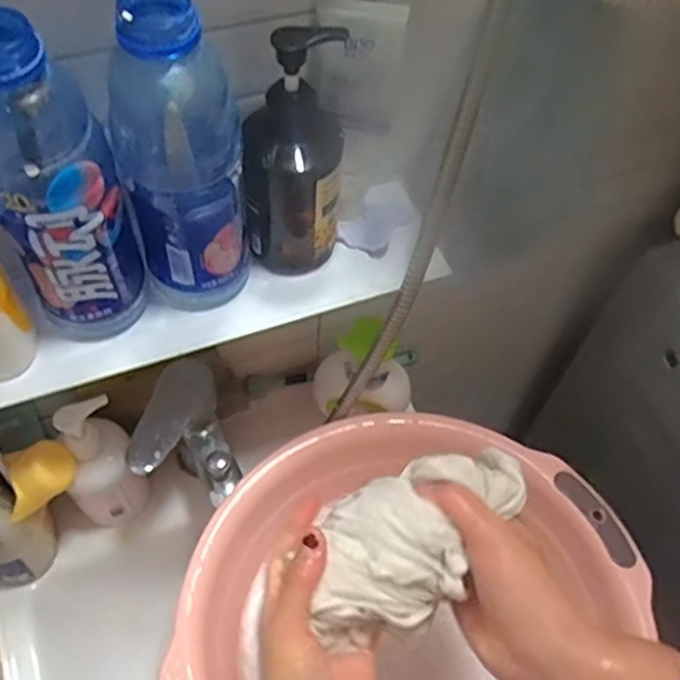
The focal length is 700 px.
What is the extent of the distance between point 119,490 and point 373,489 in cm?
29.1

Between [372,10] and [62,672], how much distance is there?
59.1 centimetres

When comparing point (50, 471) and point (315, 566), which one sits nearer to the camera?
point (315, 566)

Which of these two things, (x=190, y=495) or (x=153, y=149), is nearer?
(x=153, y=149)

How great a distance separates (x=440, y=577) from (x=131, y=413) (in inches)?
13.22

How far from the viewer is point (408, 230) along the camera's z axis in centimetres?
53.8

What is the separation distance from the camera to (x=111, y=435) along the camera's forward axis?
594 millimetres

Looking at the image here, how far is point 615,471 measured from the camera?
0.869m

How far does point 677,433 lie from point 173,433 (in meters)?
0.563

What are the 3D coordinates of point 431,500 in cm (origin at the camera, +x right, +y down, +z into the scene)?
(5.2, 9.2, 40.1)

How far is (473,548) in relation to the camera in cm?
39.0

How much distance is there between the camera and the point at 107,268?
0.424 metres

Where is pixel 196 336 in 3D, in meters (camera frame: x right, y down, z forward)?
(-0.097, -0.002, 0.472)

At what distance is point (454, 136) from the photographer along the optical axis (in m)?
0.425

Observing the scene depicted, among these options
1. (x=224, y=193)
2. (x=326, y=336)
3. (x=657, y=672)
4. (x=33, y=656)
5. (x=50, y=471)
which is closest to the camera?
(x=657, y=672)

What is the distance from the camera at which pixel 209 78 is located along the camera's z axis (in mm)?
360

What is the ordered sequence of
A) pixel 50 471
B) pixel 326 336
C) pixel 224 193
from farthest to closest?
pixel 326 336 > pixel 50 471 > pixel 224 193

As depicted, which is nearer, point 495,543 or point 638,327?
point 495,543

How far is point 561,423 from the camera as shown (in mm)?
897

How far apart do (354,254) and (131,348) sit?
0.175 m

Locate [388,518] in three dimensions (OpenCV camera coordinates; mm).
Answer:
(27, 102, 398)

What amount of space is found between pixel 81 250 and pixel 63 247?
0.010 meters

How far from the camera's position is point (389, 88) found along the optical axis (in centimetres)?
44.8
